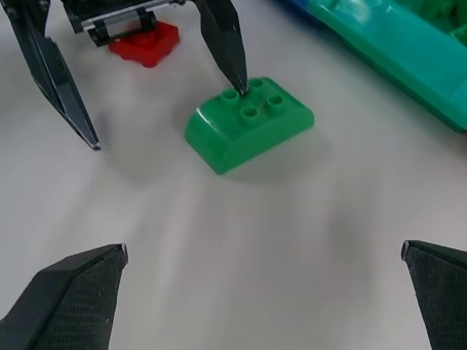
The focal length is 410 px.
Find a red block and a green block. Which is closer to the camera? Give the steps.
Red block: at (145, 48), depth: about 23.1 cm
Green block: at (231, 128), depth: about 19.3 cm
Compare the depths: 19.3 < 23.1
Closer to the camera: green block
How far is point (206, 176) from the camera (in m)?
0.209
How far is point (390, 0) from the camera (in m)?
0.211
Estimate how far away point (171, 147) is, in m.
0.220
